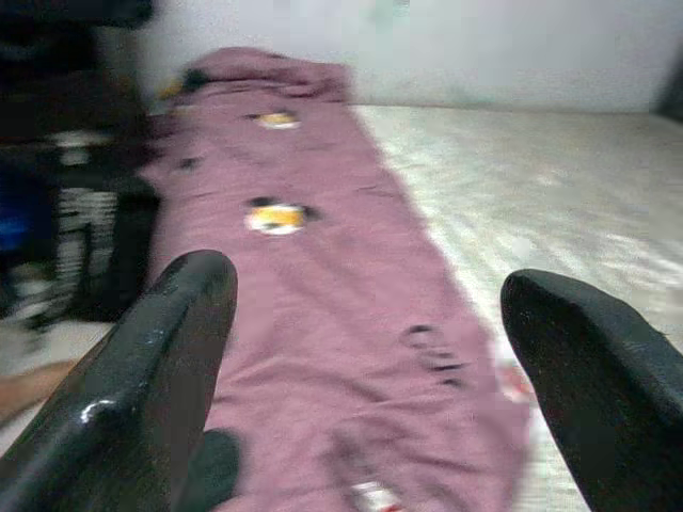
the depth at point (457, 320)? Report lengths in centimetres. About 56.8 cm.
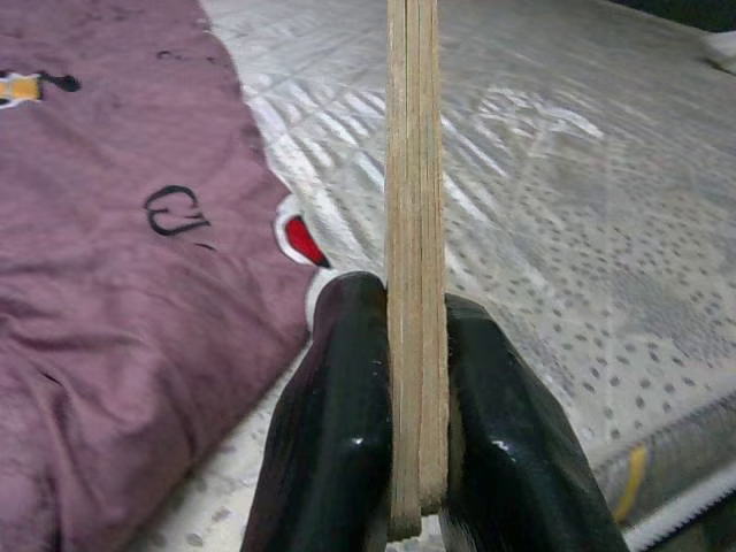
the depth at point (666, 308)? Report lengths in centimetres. About 38.7 cm.
